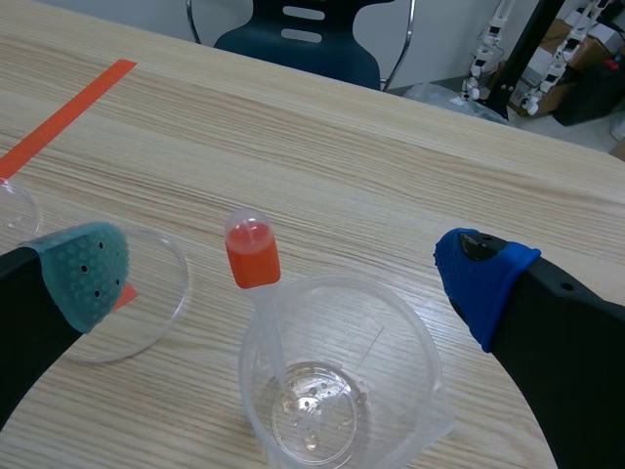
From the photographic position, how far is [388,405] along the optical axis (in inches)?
8.81

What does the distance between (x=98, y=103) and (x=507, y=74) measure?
1.530 m

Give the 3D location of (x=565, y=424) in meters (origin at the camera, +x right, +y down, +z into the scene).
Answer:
(0.048, 0.038, 0.074)

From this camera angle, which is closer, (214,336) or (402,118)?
(214,336)

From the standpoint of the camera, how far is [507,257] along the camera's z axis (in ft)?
0.288

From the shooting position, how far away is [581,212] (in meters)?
0.344

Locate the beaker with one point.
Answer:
[415, 391]

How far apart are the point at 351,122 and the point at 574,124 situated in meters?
1.765

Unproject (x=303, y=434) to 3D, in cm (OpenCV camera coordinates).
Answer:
(-0.9, 11.1, 20.9)

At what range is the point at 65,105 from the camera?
0.341 m

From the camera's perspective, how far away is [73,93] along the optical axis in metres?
0.352

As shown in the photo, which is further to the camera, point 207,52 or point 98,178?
point 207,52

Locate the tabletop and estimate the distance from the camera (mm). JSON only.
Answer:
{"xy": [293, 127], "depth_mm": 361}

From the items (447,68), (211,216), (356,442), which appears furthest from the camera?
(447,68)

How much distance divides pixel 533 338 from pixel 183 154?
304 mm

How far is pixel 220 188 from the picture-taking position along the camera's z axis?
307 millimetres

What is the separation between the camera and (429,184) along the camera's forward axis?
33.9 cm

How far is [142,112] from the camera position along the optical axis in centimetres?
34.7

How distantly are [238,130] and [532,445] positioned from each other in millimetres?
322

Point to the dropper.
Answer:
(252, 255)
